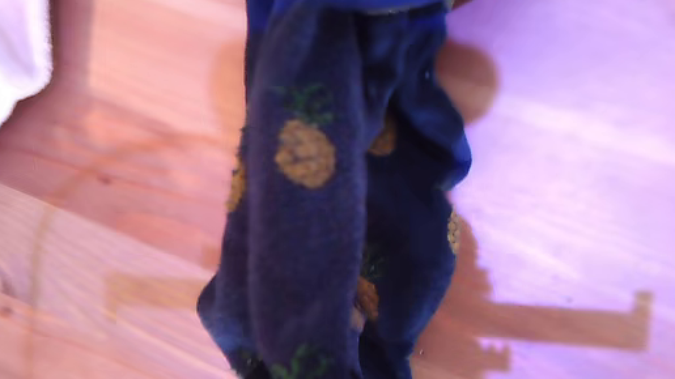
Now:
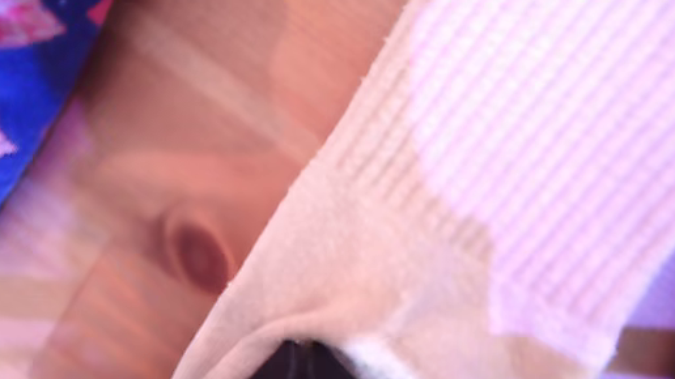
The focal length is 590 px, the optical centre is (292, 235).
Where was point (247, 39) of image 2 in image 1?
out of view
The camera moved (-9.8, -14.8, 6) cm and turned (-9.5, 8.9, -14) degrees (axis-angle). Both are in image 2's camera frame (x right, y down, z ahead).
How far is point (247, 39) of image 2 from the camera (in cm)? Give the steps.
Match in image 1: out of view, so can't triangulate
Estimated depth ~ 12.2 cm
